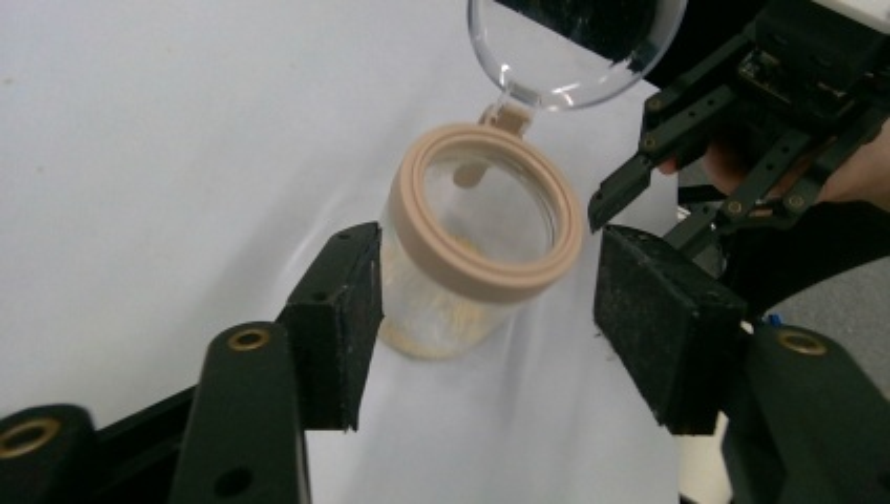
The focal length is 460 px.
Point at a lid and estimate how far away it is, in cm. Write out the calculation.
Pixel: (567, 51)
Endpoints: (477, 54), (660, 54)
Apparent size = 660 - 477 = 183 px
Actual size ≈ 7.1 cm
Depth = focal length * actual size / apparent size = 460 * 7.1 / 183 = 17.8 cm
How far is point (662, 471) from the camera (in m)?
0.257
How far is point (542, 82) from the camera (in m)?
0.194
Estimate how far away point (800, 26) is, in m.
0.180
